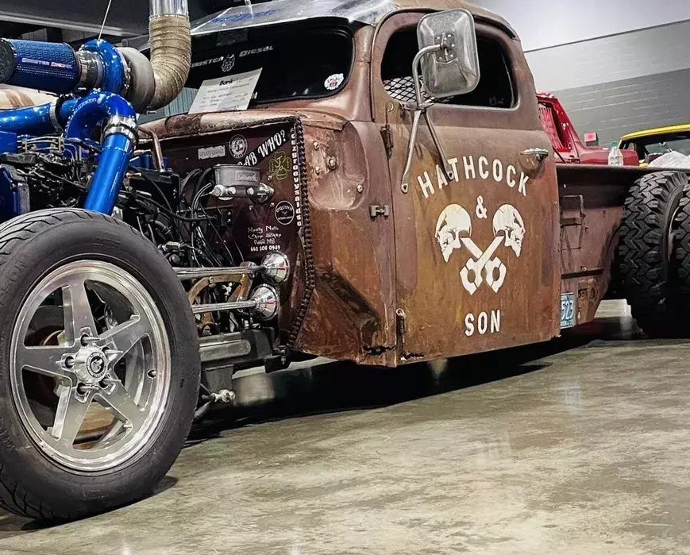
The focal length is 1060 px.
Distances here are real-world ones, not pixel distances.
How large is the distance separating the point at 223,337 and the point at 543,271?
191 cm

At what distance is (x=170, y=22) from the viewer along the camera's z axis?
455 centimetres

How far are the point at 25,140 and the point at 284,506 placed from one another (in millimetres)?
1869

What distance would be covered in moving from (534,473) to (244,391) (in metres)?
2.61

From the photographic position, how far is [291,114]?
4.18 m

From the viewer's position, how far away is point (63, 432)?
9.74 feet

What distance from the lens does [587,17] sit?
18.7m

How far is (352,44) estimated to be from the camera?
14.9ft

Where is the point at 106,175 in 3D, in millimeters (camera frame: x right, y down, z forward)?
(-818, -348, 3577)

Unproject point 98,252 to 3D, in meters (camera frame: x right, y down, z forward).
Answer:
(-0.73, -0.08, 3.11)

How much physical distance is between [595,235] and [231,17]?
94.8 inches

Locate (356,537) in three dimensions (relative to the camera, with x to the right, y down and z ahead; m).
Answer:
(0.03, 0.63, 2.58)

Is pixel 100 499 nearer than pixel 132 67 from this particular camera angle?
Yes

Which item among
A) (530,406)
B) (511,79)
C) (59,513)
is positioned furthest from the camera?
(511,79)

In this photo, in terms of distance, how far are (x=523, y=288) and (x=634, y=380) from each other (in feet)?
2.13

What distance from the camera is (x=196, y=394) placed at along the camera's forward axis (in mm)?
3353

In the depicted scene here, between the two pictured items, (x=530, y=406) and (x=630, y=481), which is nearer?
(x=630, y=481)

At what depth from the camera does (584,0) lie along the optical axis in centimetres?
1860

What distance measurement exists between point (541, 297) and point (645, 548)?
2.91 metres

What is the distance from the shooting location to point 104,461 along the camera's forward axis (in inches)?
119

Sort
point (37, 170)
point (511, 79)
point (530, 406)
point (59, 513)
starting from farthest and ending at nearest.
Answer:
point (511, 79)
point (530, 406)
point (37, 170)
point (59, 513)

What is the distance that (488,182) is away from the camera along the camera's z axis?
15.9 feet

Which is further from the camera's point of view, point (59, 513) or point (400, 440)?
point (400, 440)
